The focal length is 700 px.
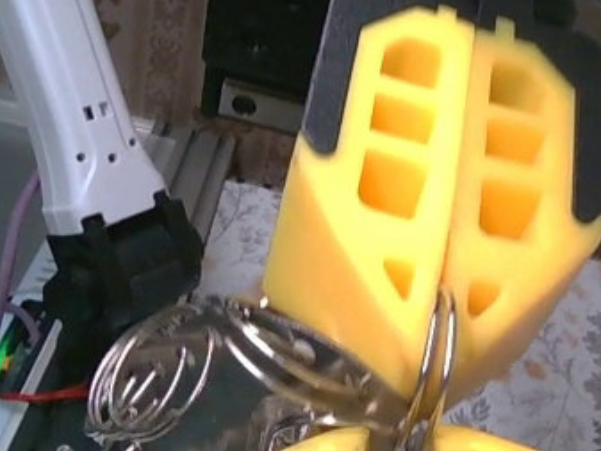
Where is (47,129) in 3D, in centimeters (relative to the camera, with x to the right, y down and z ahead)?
(-14.6, -5.7, 42.6)

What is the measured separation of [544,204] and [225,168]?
2.163ft

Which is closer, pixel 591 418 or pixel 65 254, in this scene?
pixel 65 254

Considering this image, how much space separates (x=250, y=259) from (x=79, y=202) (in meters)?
0.249

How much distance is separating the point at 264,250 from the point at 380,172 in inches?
22.28

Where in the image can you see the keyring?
(309, 369)

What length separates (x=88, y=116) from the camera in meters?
0.434

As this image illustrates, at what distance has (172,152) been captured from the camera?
2.466ft

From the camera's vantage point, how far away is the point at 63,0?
41.5 centimetres

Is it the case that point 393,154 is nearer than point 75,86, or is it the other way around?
point 393,154

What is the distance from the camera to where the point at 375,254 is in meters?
0.098

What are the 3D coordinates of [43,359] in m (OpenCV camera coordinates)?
(-0.185, 0.097, 0.540)

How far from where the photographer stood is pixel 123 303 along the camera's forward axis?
439mm

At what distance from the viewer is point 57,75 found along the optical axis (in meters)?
0.417

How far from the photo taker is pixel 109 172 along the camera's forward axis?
43.8 centimetres

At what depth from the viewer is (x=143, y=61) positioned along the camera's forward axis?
2.437 ft

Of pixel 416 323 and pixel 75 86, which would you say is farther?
pixel 75 86

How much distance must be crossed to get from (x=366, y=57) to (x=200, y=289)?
1.709ft
